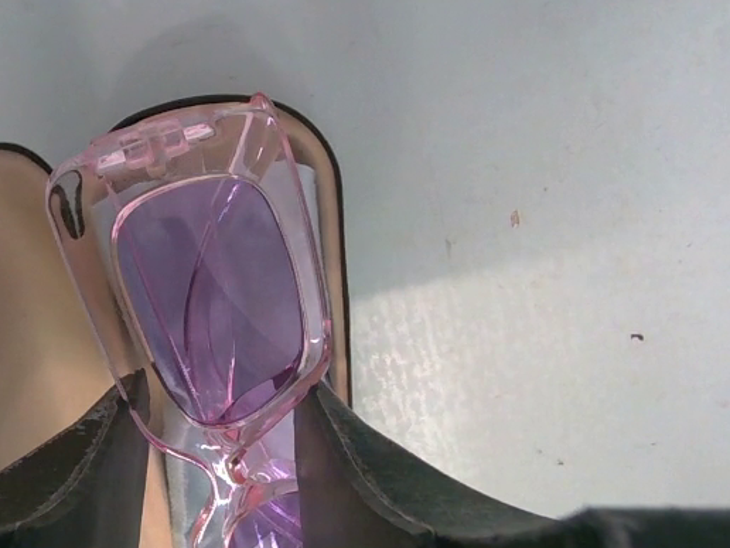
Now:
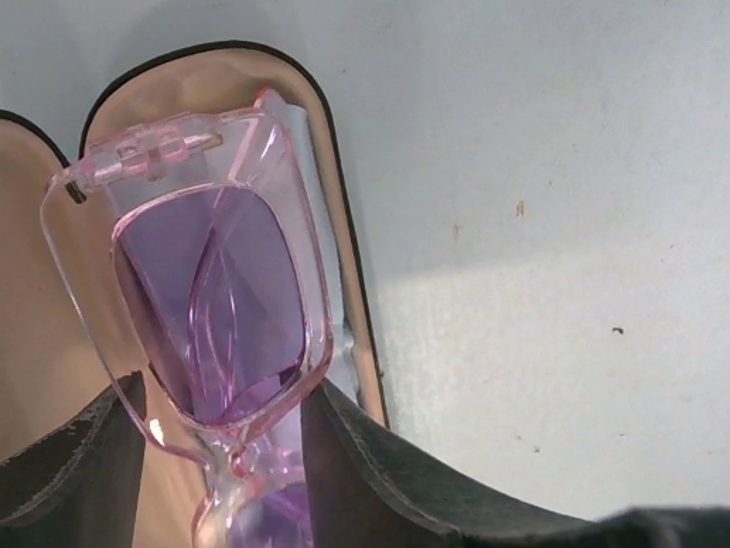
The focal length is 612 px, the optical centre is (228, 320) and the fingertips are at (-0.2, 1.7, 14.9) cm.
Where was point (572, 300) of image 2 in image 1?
[583, 309]
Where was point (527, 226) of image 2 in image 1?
[524, 236]
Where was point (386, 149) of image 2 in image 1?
[370, 167]
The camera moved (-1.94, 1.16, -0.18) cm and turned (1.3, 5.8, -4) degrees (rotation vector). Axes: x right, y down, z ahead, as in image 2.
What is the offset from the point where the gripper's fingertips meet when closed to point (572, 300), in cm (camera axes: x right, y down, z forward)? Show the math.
In image 1: (583, 309)
Lens distortion: small
With the camera's turn undone = (583, 309) rotated by (-1.3, -5.8, 4) degrees = (504, 345)
Shift in x = 504 - 572 = -68 px
Pixels from centre = 504 - 228 = 276 px
Depth = (focal length * move right - pixels from centre * move ahead) / shift = (612 * (-1.94) - 276 * (-0.18)) / (-68) = (-1187.28 - (-49.68)) / (-68) = -1137.6 / (-68) = 16.7 cm
Right of the camera = (x - centre x) * depth / focal length = (572 - 228) * 16.7 / 612 = 9.4 cm
Down from the camera = (y - centre y) * depth / focal length = (300 - 320) * 16.7 / 612 = -0.5 cm
Offset = (right, down, depth) - fingertips = (9.4, -0.5, 16.7) - (-0.2, 1.7, 14.9) = (9.6, -2.2, 1.8) cm
Between the fingers? no
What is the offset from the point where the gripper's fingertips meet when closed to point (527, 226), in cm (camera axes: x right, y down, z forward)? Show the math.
In image 1: (524, 236)
Lens distortion: small
With the camera's turn undone = (524, 236) rotated by (-1.3, -5.8, 4) degrees = (455, 271)
Shift in x = 455 - 527 = -72 px
Pixels from centre = 455 - 228 = 227 px
Depth = (focal length * move right - pixels from centre * move ahead) / shift = (612 * (-1.94) - 227 * (-0.18)) / (-72) = (-1187.28 - (-40.86)) / (-72) = -1146.42 / (-72) = 15.9 cm
Right of the camera = (x - centre x) * depth / focal length = (527 - 228) * 15.9 / 612 = 7.8 cm
Down from the camera = (y - centre y) * depth / focal length = (226 - 320) * 15.9 / 612 = -2.4 cm
Offset = (right, down, depth) - fingertips = (7.8, -2.4, 15.9) - (-0.2, 1.7, 14.9) = (8.0, -4.1, 1.0) cm
Between the fingers? no
